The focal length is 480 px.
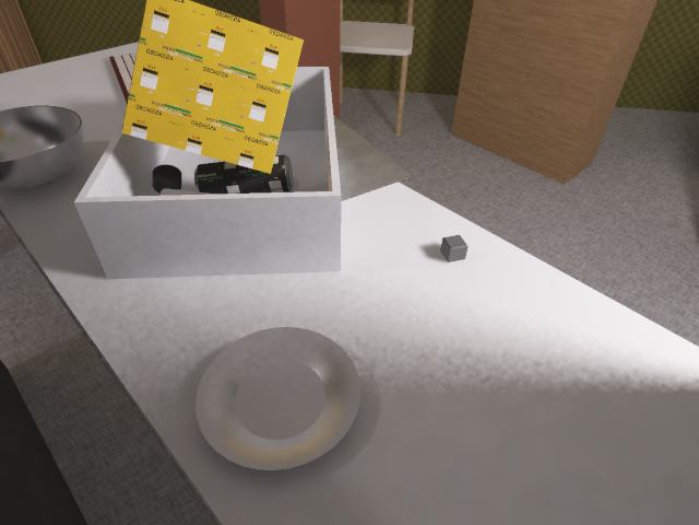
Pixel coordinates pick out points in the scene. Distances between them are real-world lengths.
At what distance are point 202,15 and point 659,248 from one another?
2042mm

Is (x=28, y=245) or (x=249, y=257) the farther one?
(x=28, y=245)

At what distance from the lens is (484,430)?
0.477 m

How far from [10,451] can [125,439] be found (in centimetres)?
52.9

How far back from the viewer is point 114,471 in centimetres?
127.8

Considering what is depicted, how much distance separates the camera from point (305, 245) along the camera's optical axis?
1.995 feet

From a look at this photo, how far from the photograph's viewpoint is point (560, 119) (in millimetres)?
2202

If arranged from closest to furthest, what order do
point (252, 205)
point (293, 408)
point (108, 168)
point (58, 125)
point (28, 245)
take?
point (293, 408) → point (252, 205) → point (108, 168) → point (28, 245) → point (58, 125)

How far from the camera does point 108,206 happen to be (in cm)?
55.0

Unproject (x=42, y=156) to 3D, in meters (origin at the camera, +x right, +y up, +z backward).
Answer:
(-0.449, 0.154, -0.708)

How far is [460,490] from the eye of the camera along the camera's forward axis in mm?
433

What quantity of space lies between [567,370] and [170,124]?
0.543 m

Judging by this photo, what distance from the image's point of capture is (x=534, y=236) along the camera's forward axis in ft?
6.689

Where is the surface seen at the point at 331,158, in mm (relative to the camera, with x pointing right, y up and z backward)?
(-23, 134, -624)

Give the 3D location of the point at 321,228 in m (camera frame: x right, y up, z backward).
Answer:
(-0.034, 0.042, -0.591)

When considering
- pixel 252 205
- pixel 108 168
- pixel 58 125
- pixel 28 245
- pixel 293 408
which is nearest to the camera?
pixel 293 408

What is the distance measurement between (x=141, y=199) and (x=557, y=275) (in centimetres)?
52.8

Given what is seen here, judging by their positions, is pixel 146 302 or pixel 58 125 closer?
pixel 146 302

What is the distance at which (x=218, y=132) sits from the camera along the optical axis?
1.983ft

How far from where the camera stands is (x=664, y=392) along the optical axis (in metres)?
0.513

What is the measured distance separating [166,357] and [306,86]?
21.63 inches

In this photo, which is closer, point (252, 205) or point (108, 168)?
point (252, 205)

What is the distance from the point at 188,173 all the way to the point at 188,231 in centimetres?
26.4
